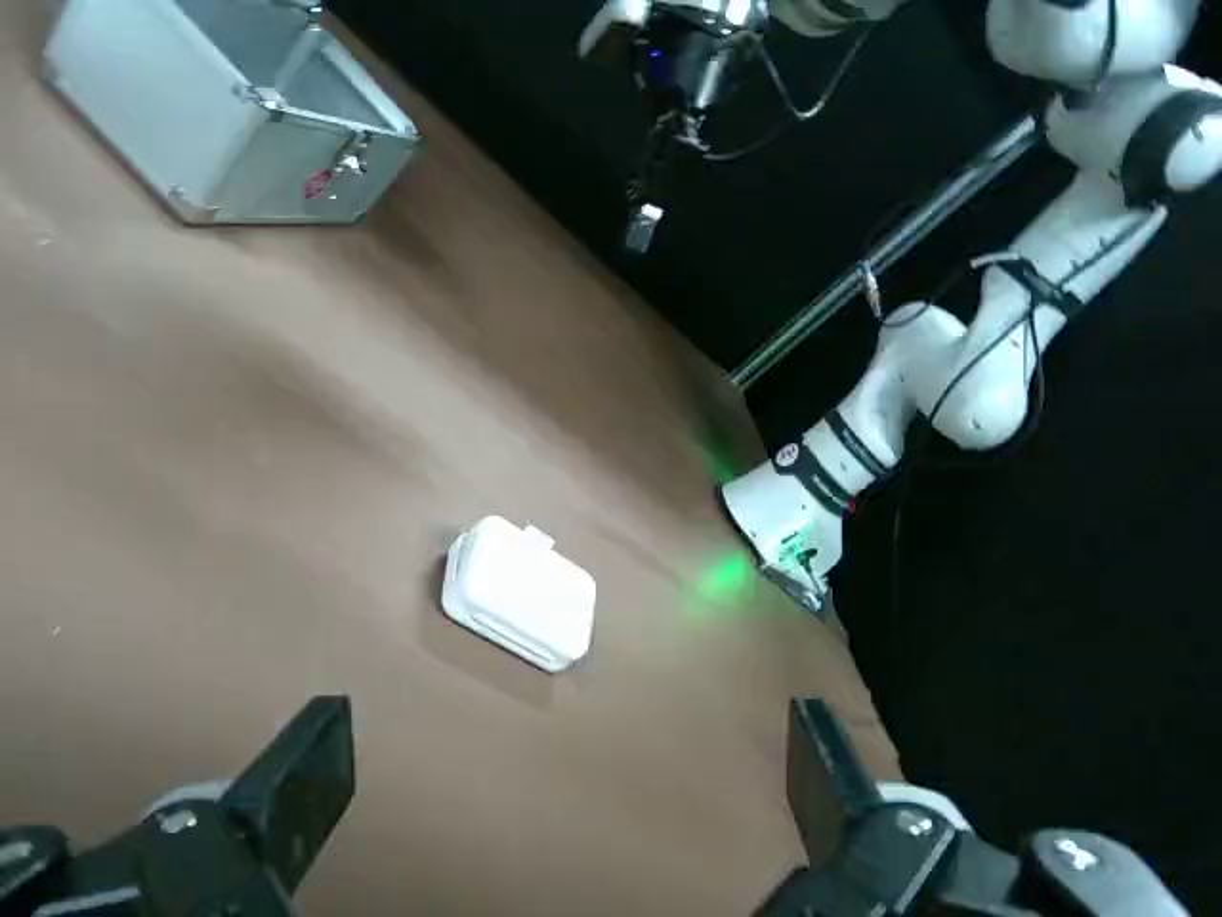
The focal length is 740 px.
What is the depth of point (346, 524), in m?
0.486
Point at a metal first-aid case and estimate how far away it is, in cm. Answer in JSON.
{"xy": [235, 104], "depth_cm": 53.0}
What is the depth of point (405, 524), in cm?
52.9
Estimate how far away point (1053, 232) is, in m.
0.877
